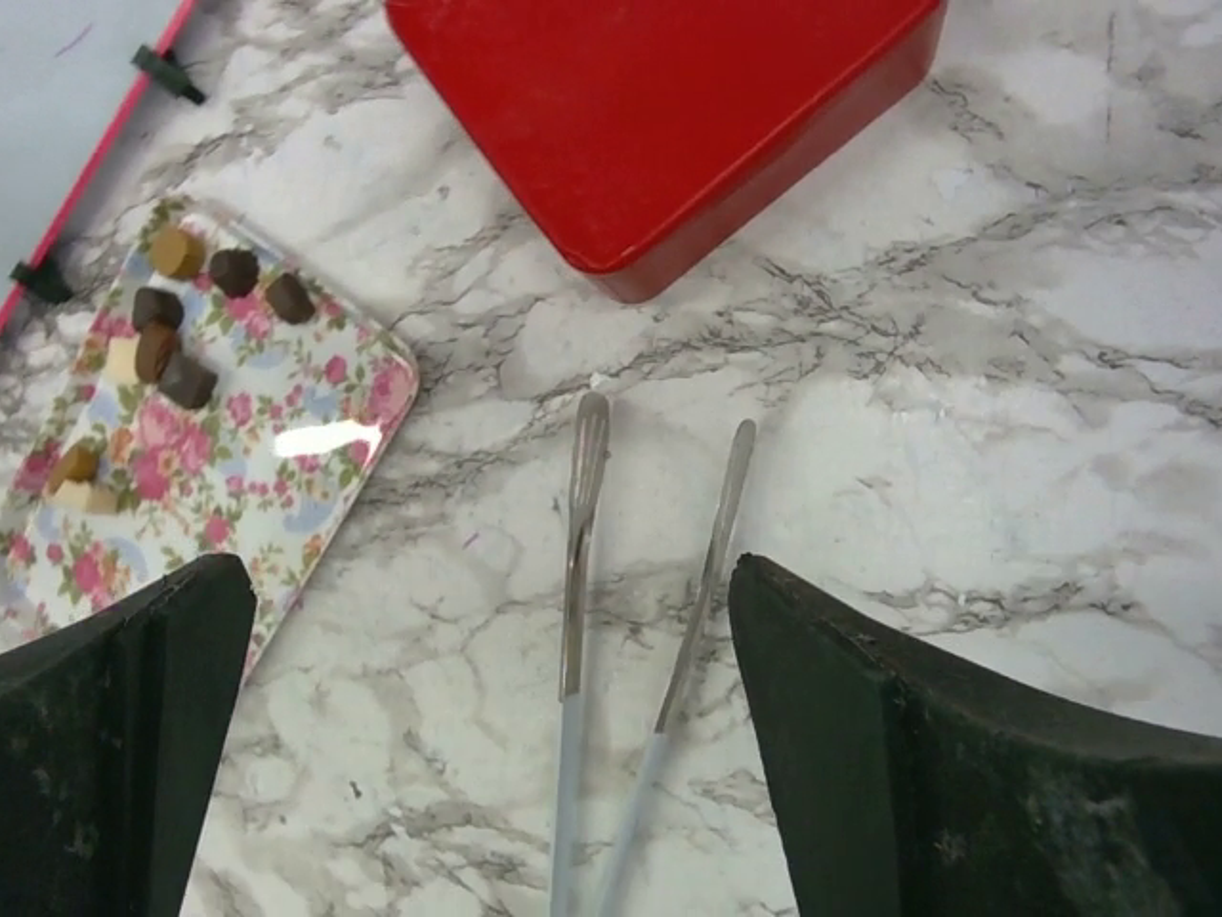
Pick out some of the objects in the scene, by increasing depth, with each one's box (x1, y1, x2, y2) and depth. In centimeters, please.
- red box: [386, 0, 945, 302]; 34.2 cm
- brown candy cube: [265, 273, 315, 325]; 44.9 cm
- brown candy cube: [208, 248, 260, 298]; 47.0 cm
- brown candy cube: [158, 353, 218, 411]; 47.3 cm
- brown candy cube: [136, 323, 179, 384]; 47.9 cm
- brown candy cube: [149, 224, 204, 281]; 48.0 cm
- brown candy cube: [132, 287, 185, 332]; 48.8 cm
- brown candy cube: [46, 443, 99, 493]; 50.6 cm

